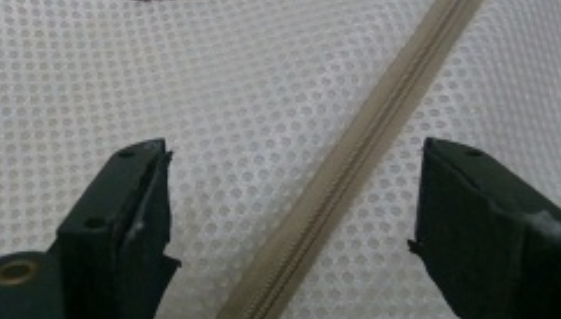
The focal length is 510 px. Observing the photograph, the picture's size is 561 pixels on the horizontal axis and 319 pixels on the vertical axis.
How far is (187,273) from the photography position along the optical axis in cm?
11.3

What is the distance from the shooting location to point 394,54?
0.564ft

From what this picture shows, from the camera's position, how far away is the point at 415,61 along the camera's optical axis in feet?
0.566

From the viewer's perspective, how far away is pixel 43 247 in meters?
0.115

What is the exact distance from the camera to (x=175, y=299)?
0.109 meters

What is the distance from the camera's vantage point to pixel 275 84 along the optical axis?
159mm

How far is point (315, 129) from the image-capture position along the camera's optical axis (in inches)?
5.92

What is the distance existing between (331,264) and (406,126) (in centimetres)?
5.0

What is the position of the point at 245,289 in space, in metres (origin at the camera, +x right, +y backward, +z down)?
(-0.009, -0.130, 0.033)

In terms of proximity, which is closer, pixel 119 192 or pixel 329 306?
pixel 119 192

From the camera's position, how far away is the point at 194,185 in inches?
5.15

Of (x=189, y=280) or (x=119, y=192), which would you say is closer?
(x=119, y=192)

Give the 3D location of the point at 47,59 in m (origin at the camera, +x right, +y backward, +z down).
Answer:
(-0.073, -0.152, -0.031)

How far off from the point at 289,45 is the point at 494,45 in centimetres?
7.2

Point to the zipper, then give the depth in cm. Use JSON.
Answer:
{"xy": [366, 140], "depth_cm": 15.6}

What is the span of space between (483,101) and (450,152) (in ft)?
0.273

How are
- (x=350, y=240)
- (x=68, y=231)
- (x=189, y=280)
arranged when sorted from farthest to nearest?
(x=350, y=240) > (x=189, y=280) > (x=68, y=231)
